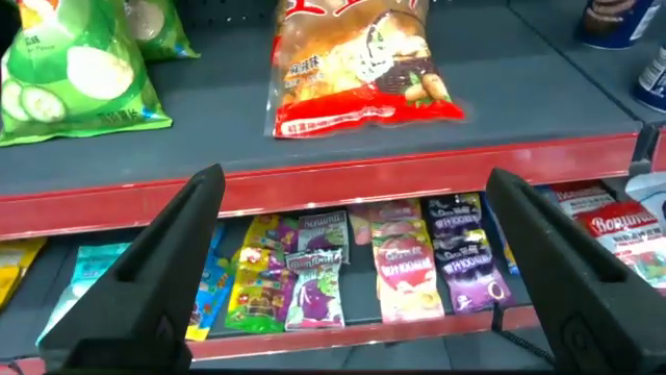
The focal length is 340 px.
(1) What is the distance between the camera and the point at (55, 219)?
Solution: Close to 29.8 cm.
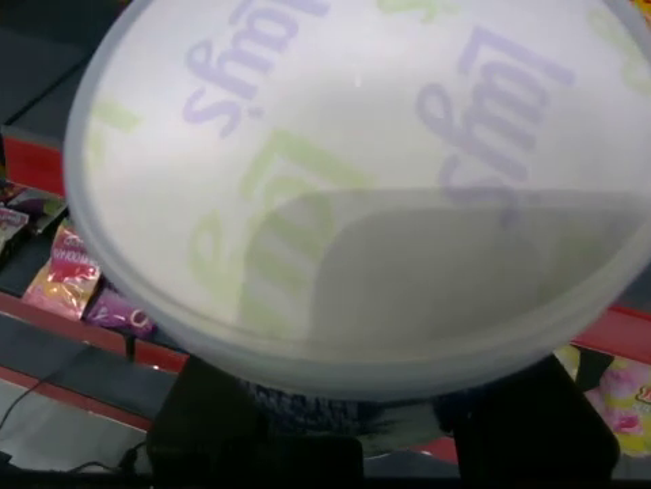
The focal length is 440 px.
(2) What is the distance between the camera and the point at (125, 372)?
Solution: Close to 102.9 cm.
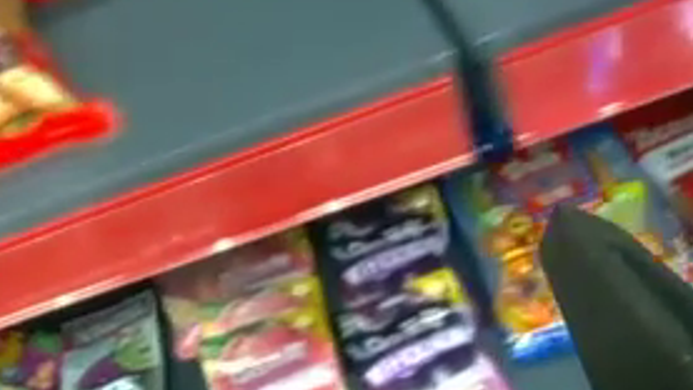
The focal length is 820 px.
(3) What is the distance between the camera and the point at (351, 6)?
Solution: Close to 38.7 cm.
